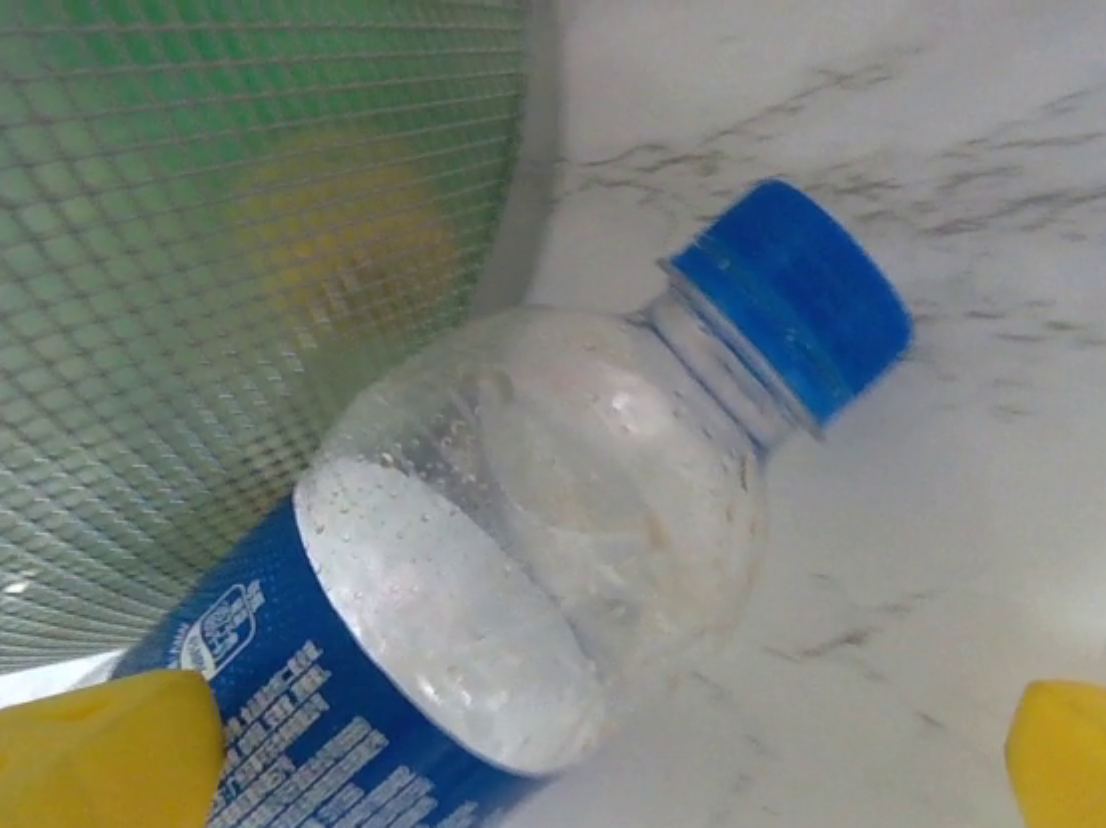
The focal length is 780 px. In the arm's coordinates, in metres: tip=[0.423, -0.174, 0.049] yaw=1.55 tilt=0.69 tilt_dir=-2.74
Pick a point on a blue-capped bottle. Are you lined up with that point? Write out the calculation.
Blue-capped bottle: at (530, 599)
Going straight down, the gripper lands at: (621, 714)
Gap right in the picture ≈ -0.008 m
Gap up in the picture ≈ 0.014 m
Picture right, in the arm's axes = (cos(yaw), sin(yaw)) = (cos(1.55), sin(1.55)) = (0.021, 1.000)
Picture up, in the arm's axes = (-sin(yaw), cos(yaw)) = (-1.000, 0.021)
Move = gap right · picture right + gap up · picture up = -0.008 · (0.021, 1.000) + 0.014 · (-1.000, 0.021) = (-0.014, -0.008) m
Target = tip + move = (0.423, -0.174) + (-0.014, -0.008) = (0.409, -0.182) m
Length of the move = √((-0.014)² + (-0.008)²) = 0.016 m
Lined up (within 0.02 m)? 0.016 < 0.02, so yes
